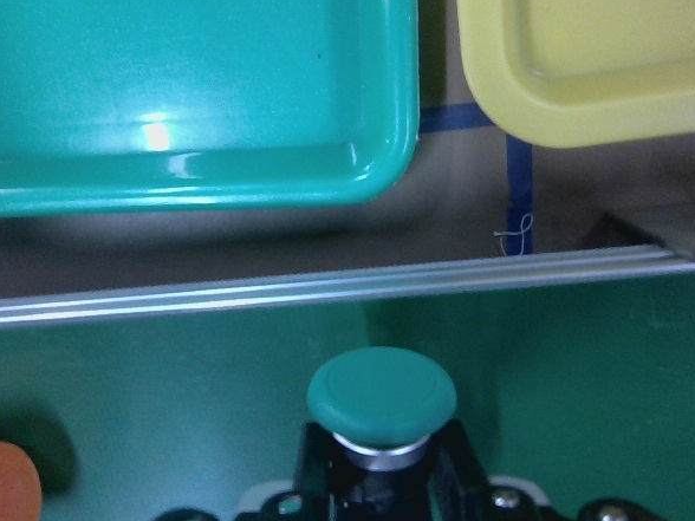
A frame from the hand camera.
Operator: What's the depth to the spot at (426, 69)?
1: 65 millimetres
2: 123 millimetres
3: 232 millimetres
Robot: 3
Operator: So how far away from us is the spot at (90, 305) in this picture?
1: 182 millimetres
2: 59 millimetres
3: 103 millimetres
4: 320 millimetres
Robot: 1
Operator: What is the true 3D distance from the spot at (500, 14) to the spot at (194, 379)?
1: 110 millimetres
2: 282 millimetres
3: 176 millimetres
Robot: 3
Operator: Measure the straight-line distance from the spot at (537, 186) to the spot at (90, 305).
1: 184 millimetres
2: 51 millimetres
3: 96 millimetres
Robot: 1
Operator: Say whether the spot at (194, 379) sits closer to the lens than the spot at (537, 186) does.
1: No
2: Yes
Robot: 2
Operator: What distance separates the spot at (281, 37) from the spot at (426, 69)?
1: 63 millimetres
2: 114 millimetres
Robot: 1
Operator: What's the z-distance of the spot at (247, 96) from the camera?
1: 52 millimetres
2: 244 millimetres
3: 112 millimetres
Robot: 2
